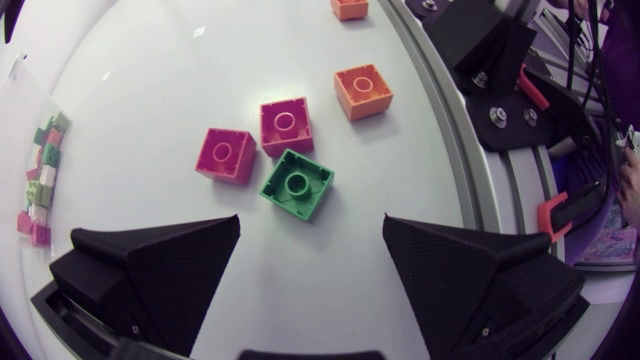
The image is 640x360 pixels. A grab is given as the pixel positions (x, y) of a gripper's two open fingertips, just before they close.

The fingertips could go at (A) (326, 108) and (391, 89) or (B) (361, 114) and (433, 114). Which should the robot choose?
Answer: A

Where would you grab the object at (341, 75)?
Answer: [[323, 106], [399, 103]]

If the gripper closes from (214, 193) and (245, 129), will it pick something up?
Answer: Yes

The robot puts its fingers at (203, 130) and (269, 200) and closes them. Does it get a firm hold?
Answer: No

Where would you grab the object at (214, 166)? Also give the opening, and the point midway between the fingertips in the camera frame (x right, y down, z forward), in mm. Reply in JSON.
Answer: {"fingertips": [[225, 219], [239, 112]], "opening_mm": 81, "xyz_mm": [-56, -1, 153]}

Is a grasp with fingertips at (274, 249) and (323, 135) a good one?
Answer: No

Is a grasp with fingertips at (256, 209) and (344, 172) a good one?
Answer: Yes

